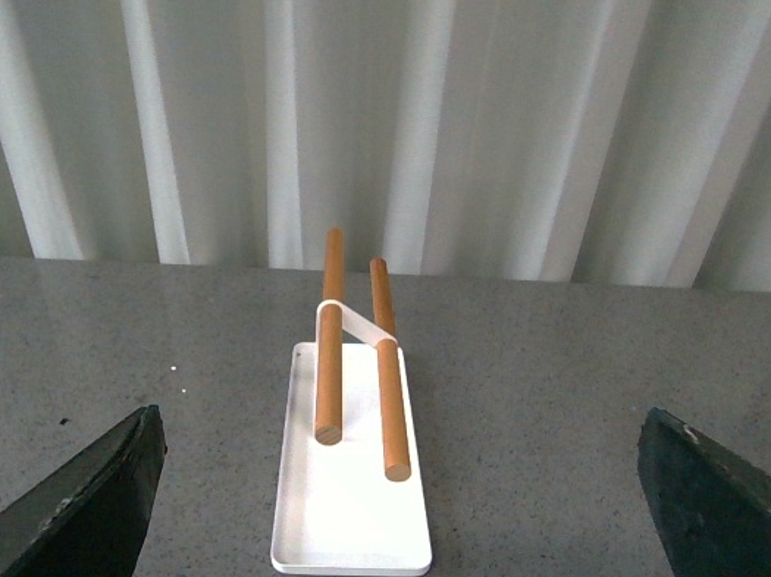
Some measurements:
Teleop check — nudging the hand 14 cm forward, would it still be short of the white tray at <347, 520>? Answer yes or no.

Yes.

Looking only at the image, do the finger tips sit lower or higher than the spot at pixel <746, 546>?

Higher.

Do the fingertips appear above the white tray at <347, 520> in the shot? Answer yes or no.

Yes.

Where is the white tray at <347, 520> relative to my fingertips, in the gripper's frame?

0.4 cm left, 26.4 cm down and 20.3 cm forward.

